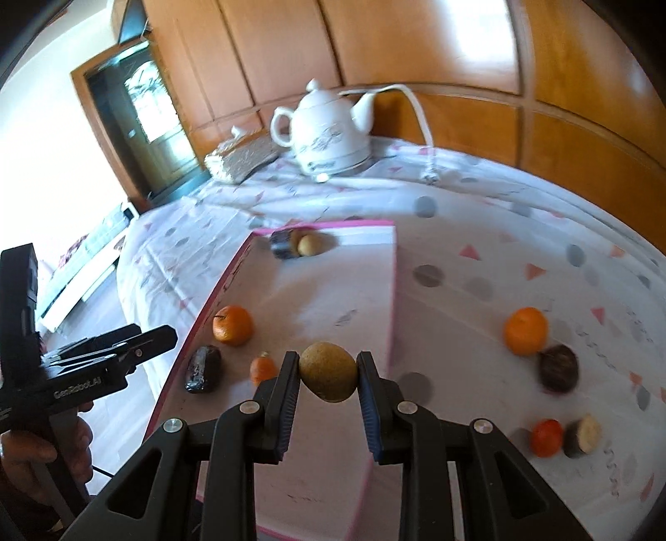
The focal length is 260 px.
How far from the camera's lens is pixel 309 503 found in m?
0.13

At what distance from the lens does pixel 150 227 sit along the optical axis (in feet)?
1.87

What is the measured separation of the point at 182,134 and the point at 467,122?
4.39 m

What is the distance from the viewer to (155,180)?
3.17 m

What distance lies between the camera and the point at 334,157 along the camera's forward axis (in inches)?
16.50

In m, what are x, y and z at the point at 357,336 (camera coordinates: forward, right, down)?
(0.217, 0.026, 0.040)

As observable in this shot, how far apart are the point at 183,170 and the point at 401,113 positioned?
14.066 ft

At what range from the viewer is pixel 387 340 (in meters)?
0.21

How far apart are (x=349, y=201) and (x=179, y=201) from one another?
58.2cm

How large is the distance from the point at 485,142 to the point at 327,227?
1.098 feet

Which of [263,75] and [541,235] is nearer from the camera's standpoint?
[541,235]

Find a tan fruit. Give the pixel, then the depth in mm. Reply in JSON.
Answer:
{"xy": [328, 371], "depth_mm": 100}

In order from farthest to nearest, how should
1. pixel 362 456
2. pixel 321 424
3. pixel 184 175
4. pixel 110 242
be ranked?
1. pixel 184 175
2. pixel 110 242
3. pixel 321 424
4. pixel 362 456

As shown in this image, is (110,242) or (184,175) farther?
(184,175)

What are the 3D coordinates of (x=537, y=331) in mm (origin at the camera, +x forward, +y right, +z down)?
(150, 166, 32)

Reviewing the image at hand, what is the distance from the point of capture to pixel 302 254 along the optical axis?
0.30m

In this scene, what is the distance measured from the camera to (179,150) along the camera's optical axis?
3207mm

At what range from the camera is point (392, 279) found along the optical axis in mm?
250
